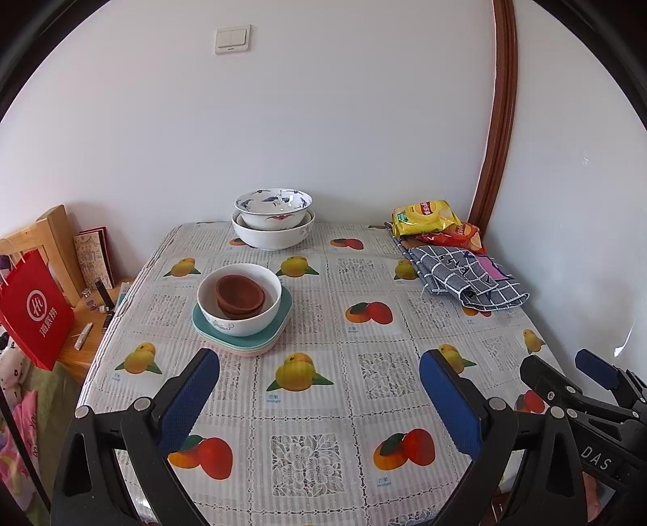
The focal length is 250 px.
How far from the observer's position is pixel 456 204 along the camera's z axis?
2.413 feet

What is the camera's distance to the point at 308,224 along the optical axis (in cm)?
53.0

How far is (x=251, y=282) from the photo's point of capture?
375 mm

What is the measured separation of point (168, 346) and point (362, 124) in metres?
0.672

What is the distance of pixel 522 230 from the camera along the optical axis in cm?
56.2

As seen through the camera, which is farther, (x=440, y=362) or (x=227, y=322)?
(x=227, y=322)

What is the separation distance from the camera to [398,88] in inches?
19.79

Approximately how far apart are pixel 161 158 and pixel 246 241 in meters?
0.385

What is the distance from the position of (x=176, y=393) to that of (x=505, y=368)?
0.478 metres

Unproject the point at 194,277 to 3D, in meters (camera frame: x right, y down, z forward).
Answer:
(-0.255, -0.008, 0.465)

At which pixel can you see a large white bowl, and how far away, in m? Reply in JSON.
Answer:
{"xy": [273, 237], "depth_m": 0.504}

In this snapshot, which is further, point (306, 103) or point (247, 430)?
point (306, 103)

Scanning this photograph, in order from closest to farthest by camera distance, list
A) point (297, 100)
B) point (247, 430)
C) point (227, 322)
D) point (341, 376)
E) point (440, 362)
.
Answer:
point (440, 362) < point (247, 430) < point (227, 322) < point (341, 376) < point (297, 100)

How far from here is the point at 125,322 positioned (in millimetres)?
348

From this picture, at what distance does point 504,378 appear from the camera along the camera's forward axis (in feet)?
1.043

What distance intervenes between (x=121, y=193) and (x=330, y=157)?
2.125ft

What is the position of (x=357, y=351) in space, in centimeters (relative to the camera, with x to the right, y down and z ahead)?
(5.8, 10.5, 36.6)

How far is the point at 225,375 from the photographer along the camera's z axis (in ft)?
1.014

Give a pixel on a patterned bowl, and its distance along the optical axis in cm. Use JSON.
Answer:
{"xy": [273, 206], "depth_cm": 62.6}
